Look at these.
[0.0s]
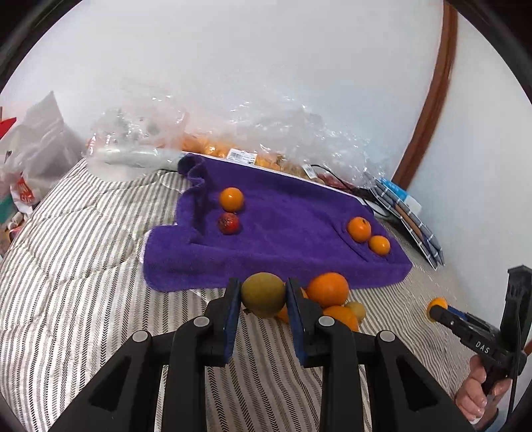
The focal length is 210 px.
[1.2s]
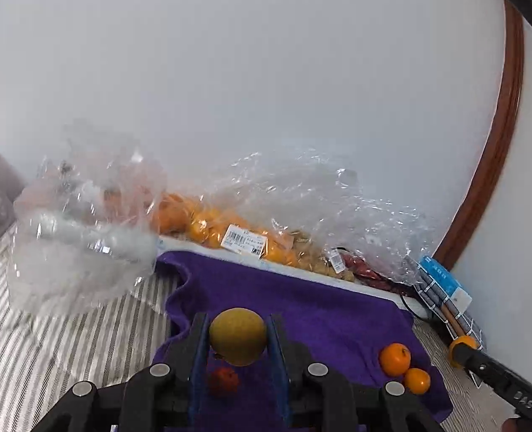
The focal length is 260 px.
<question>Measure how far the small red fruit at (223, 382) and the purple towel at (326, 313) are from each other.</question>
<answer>About 18.9 cm.</answer>
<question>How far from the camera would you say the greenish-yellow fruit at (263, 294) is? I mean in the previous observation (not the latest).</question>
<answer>About 10.8 cm.</answer>
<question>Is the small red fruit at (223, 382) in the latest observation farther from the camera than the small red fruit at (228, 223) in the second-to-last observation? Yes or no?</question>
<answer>No.</answer>
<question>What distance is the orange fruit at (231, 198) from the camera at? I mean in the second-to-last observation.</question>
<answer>About 25.1 cm.</answer>
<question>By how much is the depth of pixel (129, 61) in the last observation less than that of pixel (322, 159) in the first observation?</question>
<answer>16.0 cm.</answer>
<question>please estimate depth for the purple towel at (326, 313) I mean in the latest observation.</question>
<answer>About 31.5 cm.</answer>
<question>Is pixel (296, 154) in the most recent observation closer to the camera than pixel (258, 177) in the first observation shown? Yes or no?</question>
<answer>No.</answer>
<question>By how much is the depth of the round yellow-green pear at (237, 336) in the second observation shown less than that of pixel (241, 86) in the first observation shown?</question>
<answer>28.1 cm.</answer>
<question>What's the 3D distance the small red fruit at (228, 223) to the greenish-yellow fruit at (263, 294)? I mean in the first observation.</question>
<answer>About 12.6 cm.</answer>
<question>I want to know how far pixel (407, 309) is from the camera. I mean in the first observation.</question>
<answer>About 22.8 cm.</answer>
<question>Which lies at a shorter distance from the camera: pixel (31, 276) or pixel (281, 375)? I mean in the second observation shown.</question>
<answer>Pixel (281, 375).</answer>
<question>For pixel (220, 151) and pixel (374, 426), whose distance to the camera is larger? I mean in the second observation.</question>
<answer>Pixel (220, 151).</answer>
